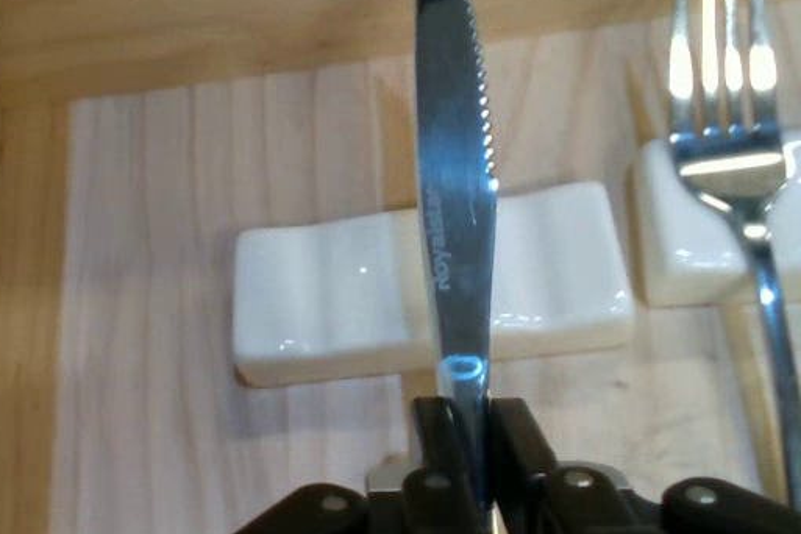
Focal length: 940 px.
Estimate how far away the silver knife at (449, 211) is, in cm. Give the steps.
True span ≈ 1.4 cm
Opposite edges: (421, 213), (496, 209)
Apparent span = √((496 − 421)² + (213 − 209)²) = 75 px
Depth = focal length × true span ÷ apparent span = 940 × 1.4 ÷ 75 = 17.5 cm
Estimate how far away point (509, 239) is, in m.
0.255
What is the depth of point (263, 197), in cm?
29.6
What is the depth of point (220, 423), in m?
0.273
